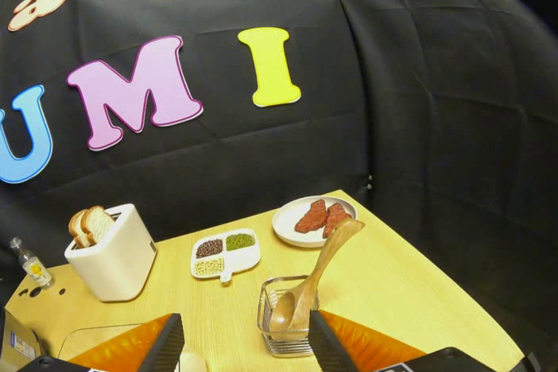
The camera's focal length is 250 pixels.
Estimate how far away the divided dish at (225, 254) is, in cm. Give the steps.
Real size ~ 16.0 cm
Edges: (190, 266), (259, 248)
Size in the image = sqrt((259 - 190)**2 + (266 - 248)**2) = 71 px
Distance from the camera = focal length * real size / size in the image = 250 * 16.0 / 71 = 56.3 cm
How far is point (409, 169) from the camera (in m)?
0.766
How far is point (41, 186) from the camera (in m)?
0.596
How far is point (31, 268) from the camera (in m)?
0.511
